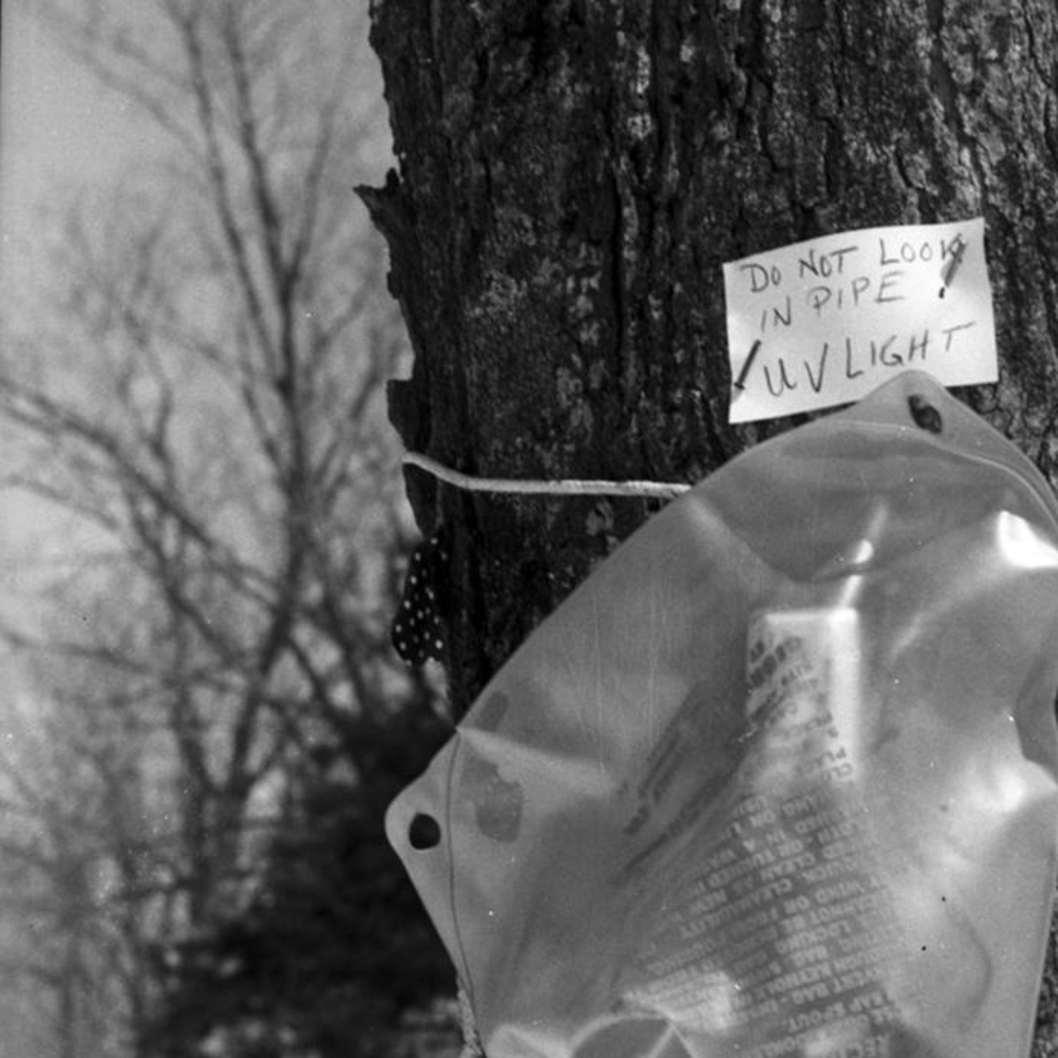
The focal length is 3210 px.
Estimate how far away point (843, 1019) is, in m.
0.603
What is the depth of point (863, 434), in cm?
61.8
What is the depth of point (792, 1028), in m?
0.605
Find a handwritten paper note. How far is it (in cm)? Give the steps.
Location: (856, 317)
Opposite edges: (730, 349), (988, 283)
Size in the image = sqrt((988 - 730)^2 + (349 - 283)^2) = 266 px
True size: about 5.2 cm
Distance from the camera = focal length * true size / size in the image = 3210 * 5.2 / 266 = 62.8 cm
